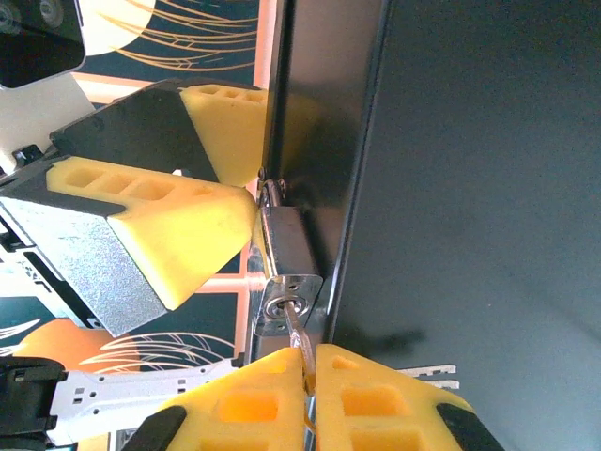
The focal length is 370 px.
Q1. What's the z-distance of the surface at (372, 257) from the camera?
A1. 3.4 inches

Q2. What's the z-distance of the surface at (225, 255) from the camera?
A2. 4.4 inches

Q3. What's the z-distance of the surface at (49, 412) from the camera?
A3. 14.9 inches

Q4. What's the z-distance of the surface at (267, 251) from the camera?
A4. 3.9 inches

Q5. What's the z-distance of the surface at (78, 382) from the camera?
A5. 15.8 inches

Q6. What's the z-distance of the surface at (151, 399) from the camera?
A6. 16.0 inches

Q7. how far is the surface at (78, 382) from the surface at (377, 365) in real life
A7. 17.2 inches

Q8. Give me the range from the camera to the surface at (377, 365).
A8. 3.0 inches

